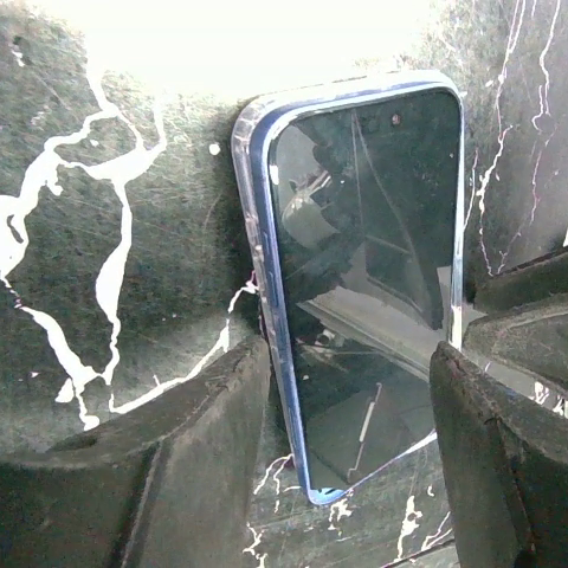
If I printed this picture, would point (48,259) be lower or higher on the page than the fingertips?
In the picture, point (48,259) appears higher than the fingertips.
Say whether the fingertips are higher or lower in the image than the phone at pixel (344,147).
In the image, the fingertips appear lower than the phone at pixel (344,147).
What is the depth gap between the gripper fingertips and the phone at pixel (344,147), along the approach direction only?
The gripper's remaining advance to be level with the phone at pixel (344,147) is 0.038 meters.
